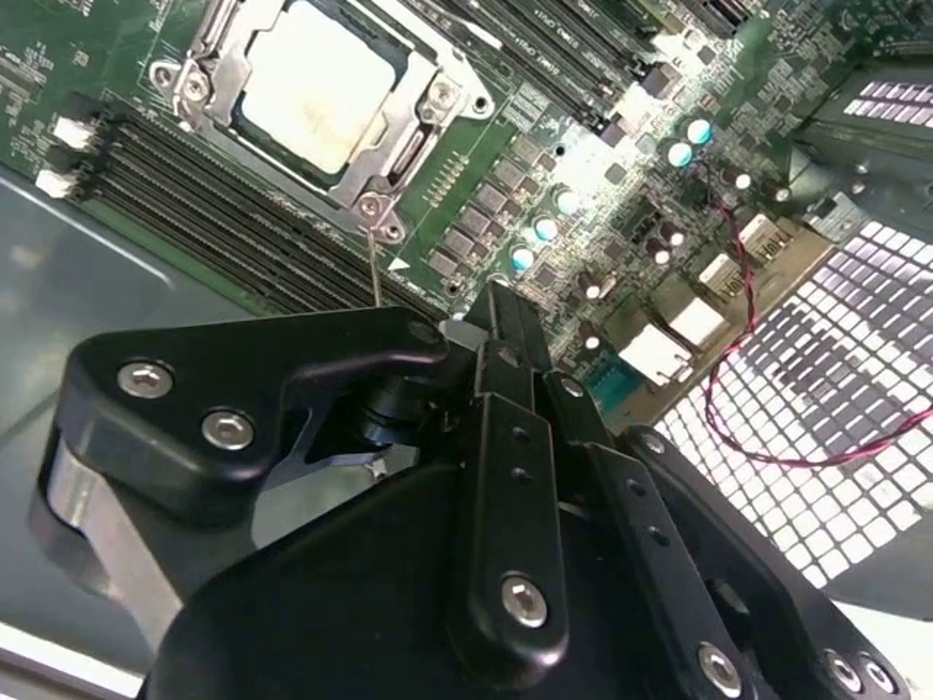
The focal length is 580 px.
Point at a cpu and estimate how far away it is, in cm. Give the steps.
Pixel: (318, 82)
Edges: (253, 48), (367, 122)
Span in the image = √((367 − 253)² + (122 − 48)²) = 136 px
True span ≈ 4.3 cm
Depth = focal length × true span / span in the image = 580 × 4.3 / 136 = 18.3 cm
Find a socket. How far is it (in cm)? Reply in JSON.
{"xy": [391, 180], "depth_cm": 21.2}
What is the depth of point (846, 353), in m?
0.161
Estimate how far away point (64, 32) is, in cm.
19.5
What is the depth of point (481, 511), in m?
0.073
